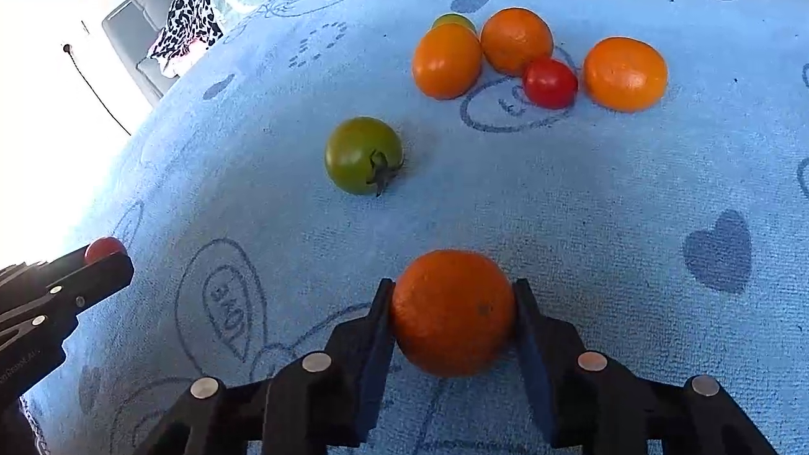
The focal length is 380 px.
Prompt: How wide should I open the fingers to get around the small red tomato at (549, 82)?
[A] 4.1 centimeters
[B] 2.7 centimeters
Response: B

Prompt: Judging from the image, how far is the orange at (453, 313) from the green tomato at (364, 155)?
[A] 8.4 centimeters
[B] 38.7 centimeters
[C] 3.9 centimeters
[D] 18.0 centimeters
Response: A

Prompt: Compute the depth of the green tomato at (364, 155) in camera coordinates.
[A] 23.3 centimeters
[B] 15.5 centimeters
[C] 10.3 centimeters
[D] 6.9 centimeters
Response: B

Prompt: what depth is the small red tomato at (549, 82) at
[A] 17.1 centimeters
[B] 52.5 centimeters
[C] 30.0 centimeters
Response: A

